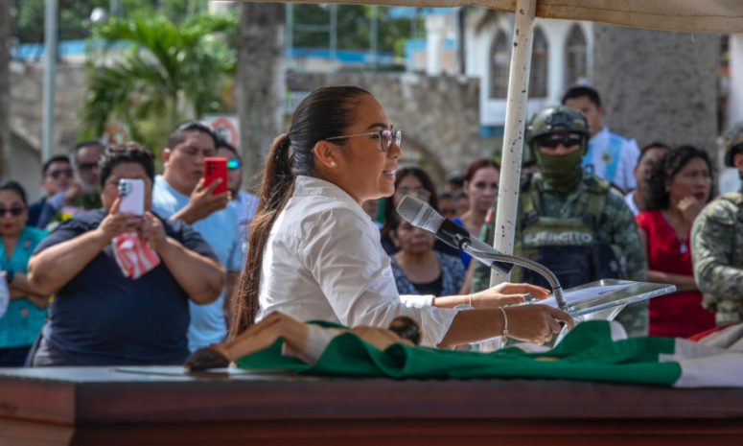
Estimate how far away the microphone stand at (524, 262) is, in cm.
560.3
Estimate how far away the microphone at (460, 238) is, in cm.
569.7
